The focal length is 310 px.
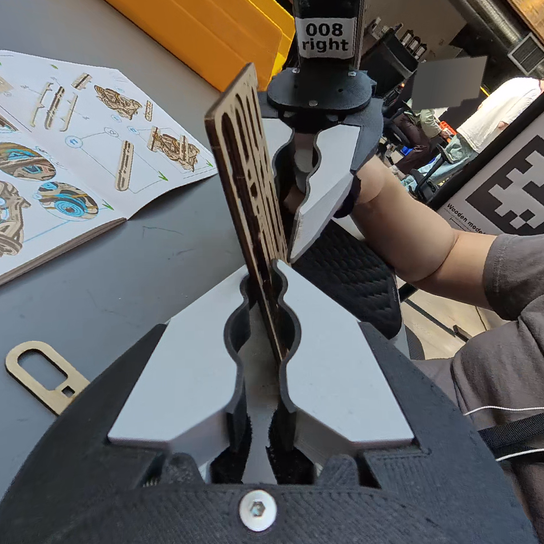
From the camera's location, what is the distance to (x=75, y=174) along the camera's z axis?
203mm

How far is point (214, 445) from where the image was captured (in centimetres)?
6.8

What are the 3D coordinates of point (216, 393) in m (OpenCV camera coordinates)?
(-0.013, 0.029, 0.072)

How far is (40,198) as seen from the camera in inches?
6.71

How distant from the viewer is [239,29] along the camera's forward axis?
0.393 meters

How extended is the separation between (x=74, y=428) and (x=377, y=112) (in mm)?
233

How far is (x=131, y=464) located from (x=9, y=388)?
0.322 ft

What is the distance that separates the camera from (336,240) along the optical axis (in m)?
0.333

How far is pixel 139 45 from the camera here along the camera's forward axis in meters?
0.383

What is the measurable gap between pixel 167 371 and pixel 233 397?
1.9cm

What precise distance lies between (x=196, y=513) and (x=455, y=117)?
346.1 centimetres

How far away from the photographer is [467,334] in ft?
7.821

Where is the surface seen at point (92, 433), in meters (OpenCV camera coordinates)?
(-0.038, 0.034, 0.063)

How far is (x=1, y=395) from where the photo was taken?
0.116 metres

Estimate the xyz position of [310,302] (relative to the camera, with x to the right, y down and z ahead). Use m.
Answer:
(0.013, 0.011, 0.104)

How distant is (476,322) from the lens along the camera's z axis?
275.2cm
